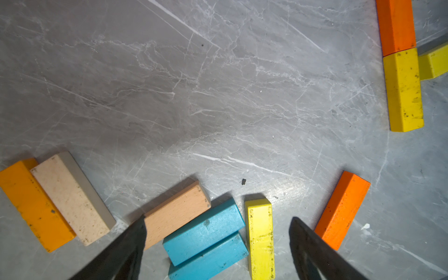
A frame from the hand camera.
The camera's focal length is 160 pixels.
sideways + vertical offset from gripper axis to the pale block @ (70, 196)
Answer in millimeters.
The gripper should go 147 millimeters left and 31 millimeters down.

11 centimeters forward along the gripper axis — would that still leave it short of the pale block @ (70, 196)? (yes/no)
No

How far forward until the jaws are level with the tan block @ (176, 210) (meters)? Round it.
Close to 0.05 meters.

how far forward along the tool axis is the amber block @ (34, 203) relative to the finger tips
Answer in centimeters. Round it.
I'd say 5 centimeters.

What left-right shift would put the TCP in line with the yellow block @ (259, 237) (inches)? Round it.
It comes to 2 inches right.

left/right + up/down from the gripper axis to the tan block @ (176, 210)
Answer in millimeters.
The in-plane displacement from the gripper axis to the tan block @ (176, 210) amounts to 45 millimeters left and 53 millimeters down.

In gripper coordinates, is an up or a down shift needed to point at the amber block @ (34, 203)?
It's down in the gripper's frame.

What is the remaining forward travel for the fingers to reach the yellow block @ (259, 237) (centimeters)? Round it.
5 centimeters forward.

